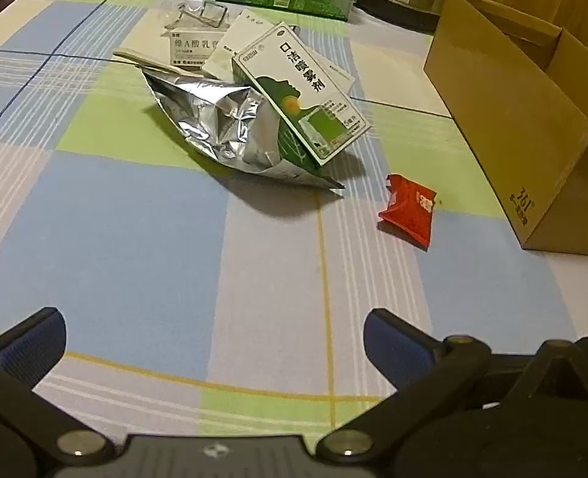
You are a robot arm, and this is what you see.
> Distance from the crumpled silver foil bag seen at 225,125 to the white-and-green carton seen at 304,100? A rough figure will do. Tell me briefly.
~0.07 m
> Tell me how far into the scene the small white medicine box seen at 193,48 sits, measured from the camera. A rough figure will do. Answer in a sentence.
The small white medicine box seen at 193,48 sits about 0.44 m away.
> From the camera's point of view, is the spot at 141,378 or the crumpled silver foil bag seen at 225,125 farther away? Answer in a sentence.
The crumpled silver foil bag seen at 225,125, it's more distant.
